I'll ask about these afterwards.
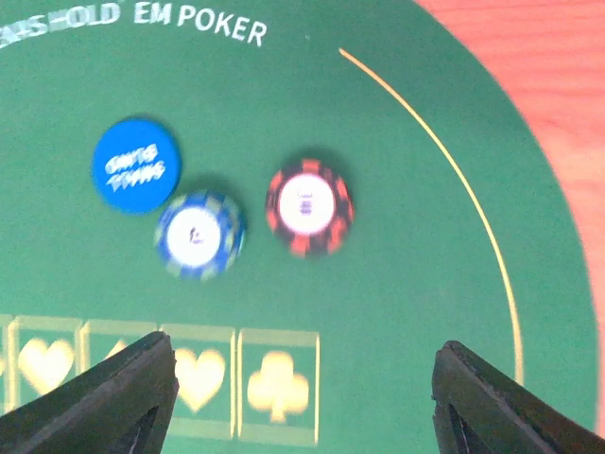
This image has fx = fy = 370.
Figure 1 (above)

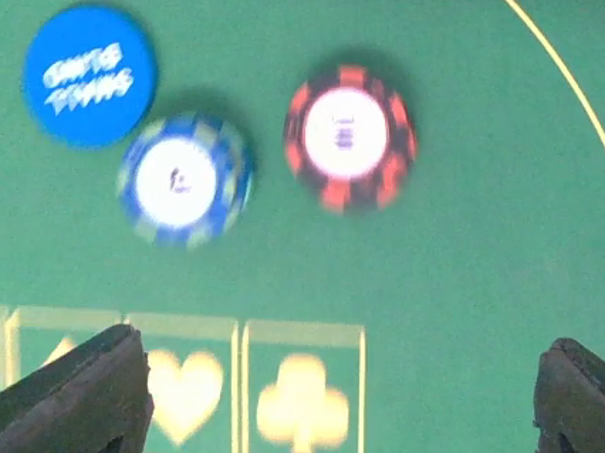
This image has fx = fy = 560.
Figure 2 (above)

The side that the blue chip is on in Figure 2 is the left.
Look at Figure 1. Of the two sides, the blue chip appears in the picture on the left.
